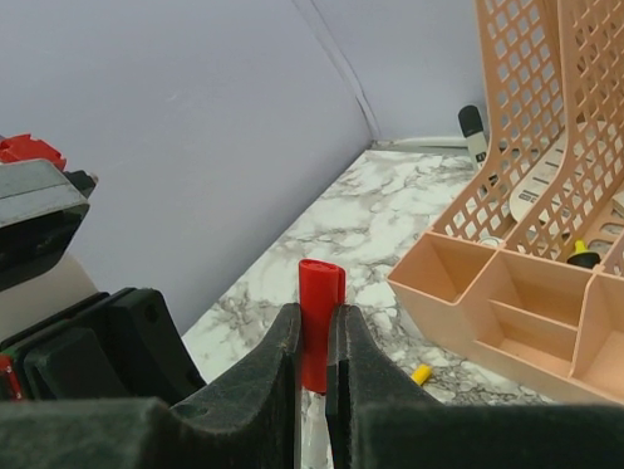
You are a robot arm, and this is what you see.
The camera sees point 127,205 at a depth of 0.69 m.
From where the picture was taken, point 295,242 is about 0.75 m away.
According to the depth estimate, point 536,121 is 0.51 m from the camera.
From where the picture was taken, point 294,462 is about 0.08 m away.
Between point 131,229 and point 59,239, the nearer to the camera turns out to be point 59,239.
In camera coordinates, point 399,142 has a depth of 0.82 m.
